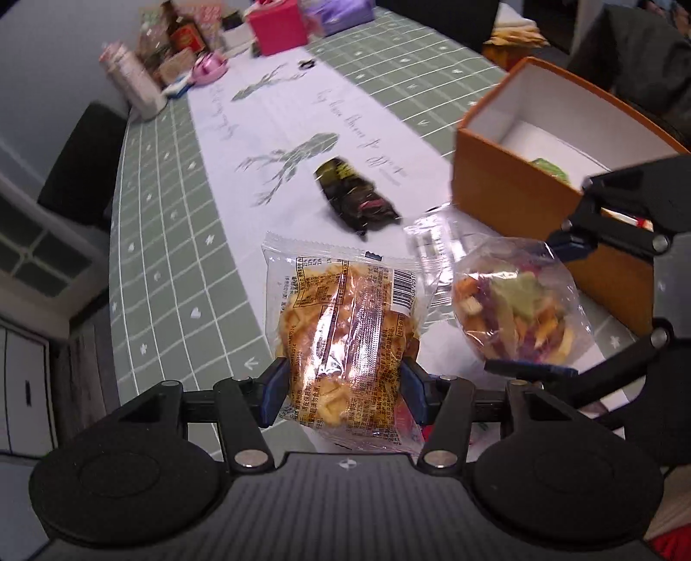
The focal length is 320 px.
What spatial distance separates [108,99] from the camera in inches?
25.64

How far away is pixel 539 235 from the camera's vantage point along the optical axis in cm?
26.9

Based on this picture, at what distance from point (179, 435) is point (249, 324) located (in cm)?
27.9

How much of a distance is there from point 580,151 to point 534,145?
7.4cm

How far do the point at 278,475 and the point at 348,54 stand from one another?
698 mm

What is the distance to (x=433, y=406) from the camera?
9.8 centimetres

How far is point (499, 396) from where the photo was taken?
0.300ft

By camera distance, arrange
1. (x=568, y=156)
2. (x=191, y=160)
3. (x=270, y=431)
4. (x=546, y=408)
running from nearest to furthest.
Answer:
1. (x=546, y=408)
2. (x=270, y=431)
3. (x=568, y=156)
4. (x=191, y=160)

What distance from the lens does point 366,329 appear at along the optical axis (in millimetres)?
138

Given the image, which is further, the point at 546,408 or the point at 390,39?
the point at 390,39

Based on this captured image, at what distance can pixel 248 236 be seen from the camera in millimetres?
387

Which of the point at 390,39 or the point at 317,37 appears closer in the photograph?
the point at 390,39

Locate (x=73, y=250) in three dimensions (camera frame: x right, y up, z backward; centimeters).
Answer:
(-128.4, 18.1, -110.1)

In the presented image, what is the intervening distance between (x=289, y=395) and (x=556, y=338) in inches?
5.23

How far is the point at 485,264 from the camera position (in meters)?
0.158

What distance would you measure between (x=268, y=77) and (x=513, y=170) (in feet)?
1.814

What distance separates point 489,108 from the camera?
271mm

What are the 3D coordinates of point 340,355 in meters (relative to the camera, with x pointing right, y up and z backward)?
(-0.003, -0.028, -0.134)

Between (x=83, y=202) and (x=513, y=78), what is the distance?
0.801 m

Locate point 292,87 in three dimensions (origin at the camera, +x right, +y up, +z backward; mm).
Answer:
(-101, 373, -510)

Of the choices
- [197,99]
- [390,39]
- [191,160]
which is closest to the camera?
[191,160]

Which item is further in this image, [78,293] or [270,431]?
[78,293]

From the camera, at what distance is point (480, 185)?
280 mm
